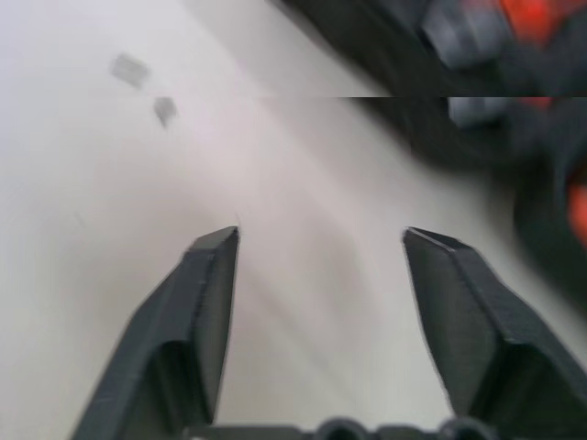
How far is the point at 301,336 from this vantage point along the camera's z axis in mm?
108

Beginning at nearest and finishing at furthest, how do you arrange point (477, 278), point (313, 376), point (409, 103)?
point (477, 278)
point (313, 376)
point (409, 103)

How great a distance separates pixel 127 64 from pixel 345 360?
0.457 ft

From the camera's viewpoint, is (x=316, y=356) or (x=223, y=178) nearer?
(x=316, y=356)

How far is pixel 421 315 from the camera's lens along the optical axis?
3.63 inches

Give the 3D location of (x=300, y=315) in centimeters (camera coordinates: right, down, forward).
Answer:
(0.2, 2.9, 11.0)

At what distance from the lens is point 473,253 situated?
0.076 meters

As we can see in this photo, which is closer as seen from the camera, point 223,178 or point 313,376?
point 313,376

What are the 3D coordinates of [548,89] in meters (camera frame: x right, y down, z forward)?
(0.109, -0.057, 0.151)

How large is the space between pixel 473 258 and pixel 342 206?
0.205 ft

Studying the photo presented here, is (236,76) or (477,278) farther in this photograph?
(236,76)

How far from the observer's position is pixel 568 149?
0.136 metres

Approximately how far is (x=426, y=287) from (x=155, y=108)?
11.6 cm

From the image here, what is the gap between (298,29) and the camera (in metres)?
0.168

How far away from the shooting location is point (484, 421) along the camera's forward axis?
0.218 feet

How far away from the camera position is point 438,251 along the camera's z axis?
8.1cm

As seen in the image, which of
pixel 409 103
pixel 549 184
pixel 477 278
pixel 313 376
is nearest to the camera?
pixel 477 278

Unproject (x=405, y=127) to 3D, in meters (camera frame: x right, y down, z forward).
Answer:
(0.049, -0.040, 0.155)

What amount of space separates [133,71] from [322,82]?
7.8 centimetres

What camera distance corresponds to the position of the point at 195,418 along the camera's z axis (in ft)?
0.224

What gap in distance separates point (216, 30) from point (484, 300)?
15.3 centimetres

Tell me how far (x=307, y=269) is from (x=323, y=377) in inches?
1.28

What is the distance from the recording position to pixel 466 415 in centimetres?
6.8
